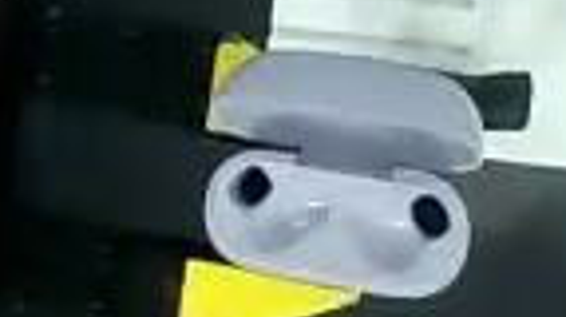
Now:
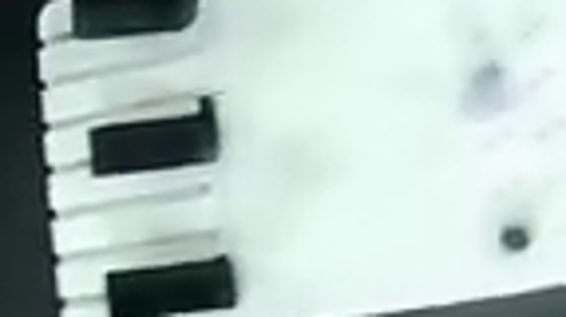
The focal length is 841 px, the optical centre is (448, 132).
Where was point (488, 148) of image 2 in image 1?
out of view
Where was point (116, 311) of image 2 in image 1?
hidden
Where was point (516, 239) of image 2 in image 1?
out of view
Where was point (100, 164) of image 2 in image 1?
out of view
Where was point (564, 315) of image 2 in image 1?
out of view
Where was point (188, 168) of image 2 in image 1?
out of view
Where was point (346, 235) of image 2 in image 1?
out of view
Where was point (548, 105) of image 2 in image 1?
out of view
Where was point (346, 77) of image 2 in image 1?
out of view
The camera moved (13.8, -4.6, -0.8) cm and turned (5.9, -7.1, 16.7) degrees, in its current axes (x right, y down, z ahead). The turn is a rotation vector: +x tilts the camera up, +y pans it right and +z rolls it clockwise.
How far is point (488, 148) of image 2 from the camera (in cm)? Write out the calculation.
Same point in image 1: out of view, so can't triangulate
Depth by eye ≈ 32.2 cm
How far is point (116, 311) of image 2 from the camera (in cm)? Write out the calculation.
Same point in image 1: hidden, so can't triangulate
Depth by eye ≈ 30.7 cm
